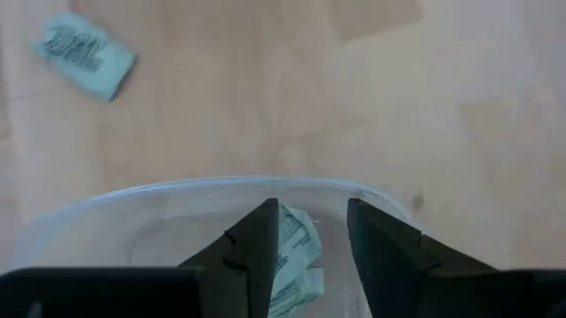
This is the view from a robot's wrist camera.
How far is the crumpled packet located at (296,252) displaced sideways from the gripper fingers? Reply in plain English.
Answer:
0.005 metres to the left, roughly.
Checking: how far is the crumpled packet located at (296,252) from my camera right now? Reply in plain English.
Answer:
The camera is 0.120 metres from the crumpled packet located at (296,252).
